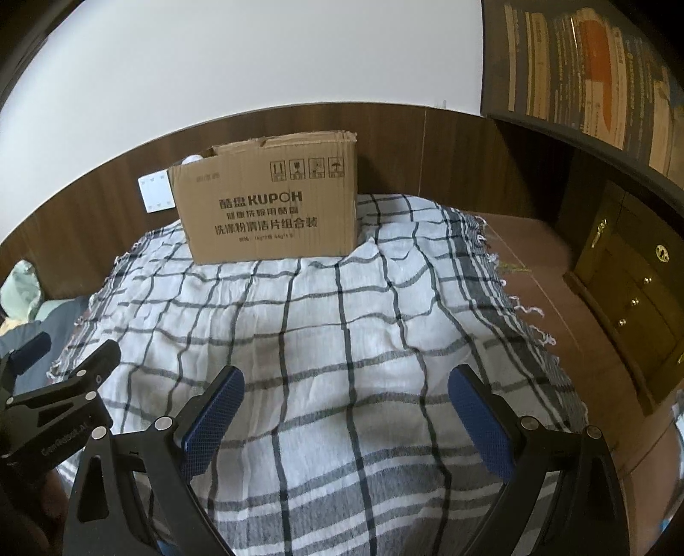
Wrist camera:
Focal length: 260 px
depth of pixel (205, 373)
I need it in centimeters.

21.5 centimeters from the camera.

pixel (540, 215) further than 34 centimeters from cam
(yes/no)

Yes.

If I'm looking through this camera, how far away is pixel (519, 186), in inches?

Its depth is about 18.2 inches.

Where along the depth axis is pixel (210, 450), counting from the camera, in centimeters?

About 6.9 centimeters.

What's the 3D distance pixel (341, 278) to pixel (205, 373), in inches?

It's about 7.2 inches.

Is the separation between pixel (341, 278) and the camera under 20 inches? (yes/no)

Yes.

